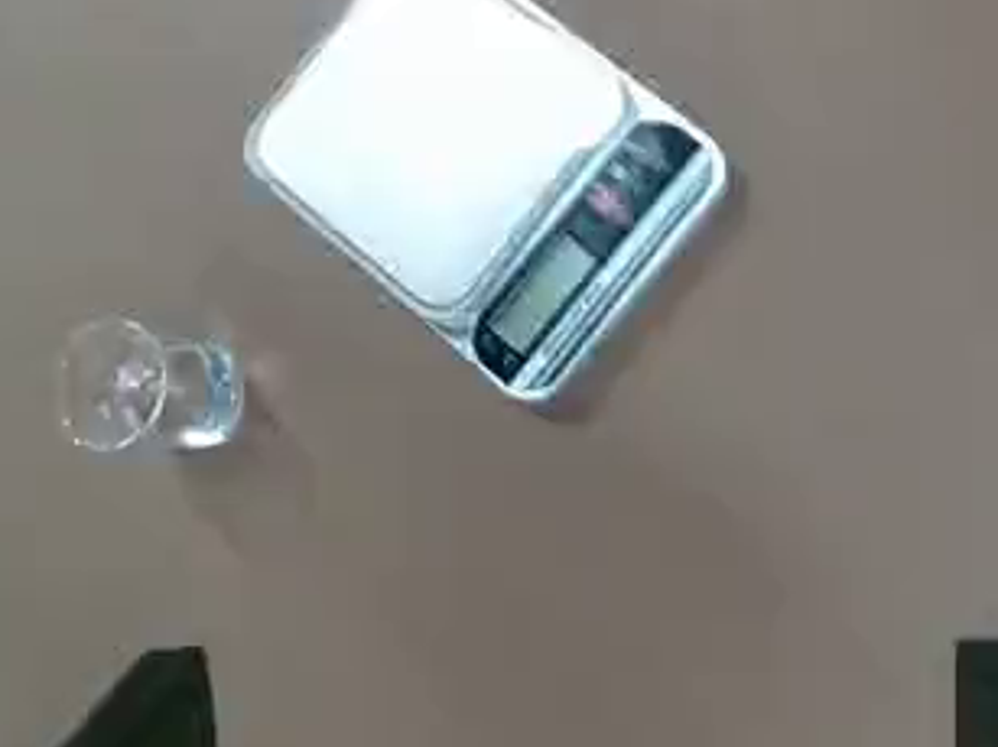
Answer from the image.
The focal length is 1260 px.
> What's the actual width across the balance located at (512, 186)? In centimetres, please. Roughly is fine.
20 centimeters
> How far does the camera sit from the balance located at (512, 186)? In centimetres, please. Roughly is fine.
57 centimeters
